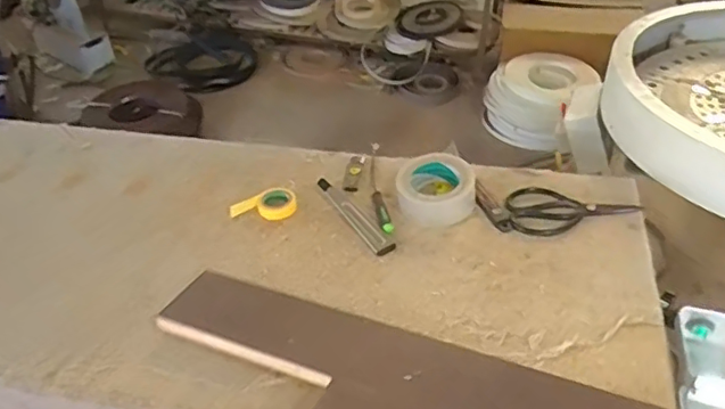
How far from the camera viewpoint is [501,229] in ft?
2.997

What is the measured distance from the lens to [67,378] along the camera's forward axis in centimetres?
75.5

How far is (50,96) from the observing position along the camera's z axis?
266.1 centimetres

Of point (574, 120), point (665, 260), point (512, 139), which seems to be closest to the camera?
point (574, 120)

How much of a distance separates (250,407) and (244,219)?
1.050 ft

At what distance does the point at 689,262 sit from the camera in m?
2.160

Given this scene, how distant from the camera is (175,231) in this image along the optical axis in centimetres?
93.1

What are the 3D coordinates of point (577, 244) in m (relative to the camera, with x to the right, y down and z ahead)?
(0.301, 0.056, 0.886)

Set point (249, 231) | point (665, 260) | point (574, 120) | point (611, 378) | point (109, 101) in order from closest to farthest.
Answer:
point (611, 378), point (249, 231), point (574, 120), point (665, 260), point (109, 101)

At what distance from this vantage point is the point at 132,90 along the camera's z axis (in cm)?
244.5

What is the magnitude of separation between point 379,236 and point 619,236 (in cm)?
33.5

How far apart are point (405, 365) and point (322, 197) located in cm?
37.8

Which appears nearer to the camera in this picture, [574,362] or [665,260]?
[574,362]

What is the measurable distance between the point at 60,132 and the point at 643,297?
0.942 meters

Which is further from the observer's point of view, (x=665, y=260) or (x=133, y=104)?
(x=133, y=104)

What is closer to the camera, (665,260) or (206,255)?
(206,255)

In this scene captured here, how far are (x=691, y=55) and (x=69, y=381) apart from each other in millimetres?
1251

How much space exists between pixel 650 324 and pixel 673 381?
0.257 feet

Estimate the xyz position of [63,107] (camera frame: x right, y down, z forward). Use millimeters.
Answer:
(-1210, -392, 2610)

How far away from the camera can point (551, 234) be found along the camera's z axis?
909 millimetres

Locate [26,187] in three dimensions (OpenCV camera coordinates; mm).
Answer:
(-521, -27, 1005)

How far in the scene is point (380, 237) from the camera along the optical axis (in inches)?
35.55

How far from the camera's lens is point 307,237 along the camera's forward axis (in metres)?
0.918
